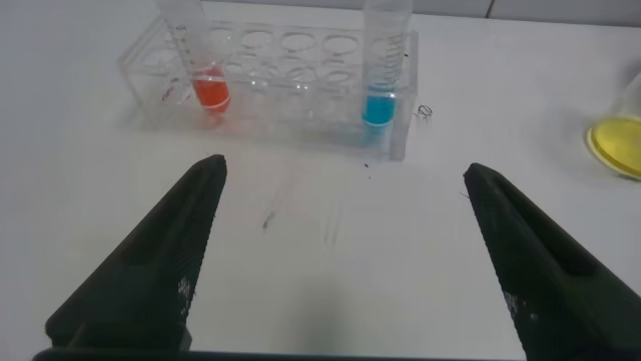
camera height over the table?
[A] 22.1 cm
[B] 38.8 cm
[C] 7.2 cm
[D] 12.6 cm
[A] 22.1 cm
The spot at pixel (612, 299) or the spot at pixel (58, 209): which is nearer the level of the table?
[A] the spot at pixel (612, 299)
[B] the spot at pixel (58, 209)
[B] the spot at pixel (58, 209)
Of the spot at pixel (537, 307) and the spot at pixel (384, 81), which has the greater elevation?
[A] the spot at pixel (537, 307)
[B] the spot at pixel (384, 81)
[A] the spot at pixel (537, 307)
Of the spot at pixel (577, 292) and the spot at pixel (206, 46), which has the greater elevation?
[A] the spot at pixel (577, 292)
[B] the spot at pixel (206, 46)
[A] the spot at pixel (577, 292)
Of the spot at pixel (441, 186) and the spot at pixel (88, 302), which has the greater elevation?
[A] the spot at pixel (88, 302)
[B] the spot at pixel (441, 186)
[A] the spot at pixel (88, 302)
